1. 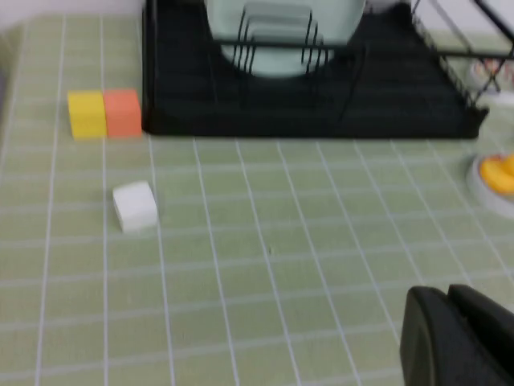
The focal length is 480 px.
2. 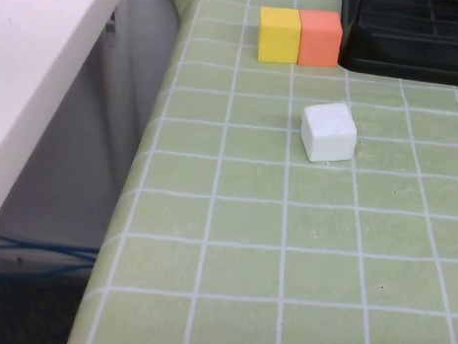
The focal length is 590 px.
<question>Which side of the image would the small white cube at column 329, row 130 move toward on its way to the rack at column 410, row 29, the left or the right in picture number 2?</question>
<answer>right</answer>
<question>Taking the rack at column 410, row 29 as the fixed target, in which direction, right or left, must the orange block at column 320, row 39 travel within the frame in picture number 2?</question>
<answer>right</answer>
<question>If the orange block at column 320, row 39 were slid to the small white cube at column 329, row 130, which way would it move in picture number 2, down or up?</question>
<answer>down</answer>
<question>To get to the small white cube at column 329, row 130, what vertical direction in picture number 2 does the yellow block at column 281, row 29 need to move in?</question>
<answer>down</answer>
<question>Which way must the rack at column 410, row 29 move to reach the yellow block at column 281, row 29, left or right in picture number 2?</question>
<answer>left</answer>
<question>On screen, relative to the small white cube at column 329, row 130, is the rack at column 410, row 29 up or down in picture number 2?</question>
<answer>up</answer>
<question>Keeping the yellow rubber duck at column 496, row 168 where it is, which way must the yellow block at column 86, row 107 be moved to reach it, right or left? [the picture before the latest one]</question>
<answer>right</answer>
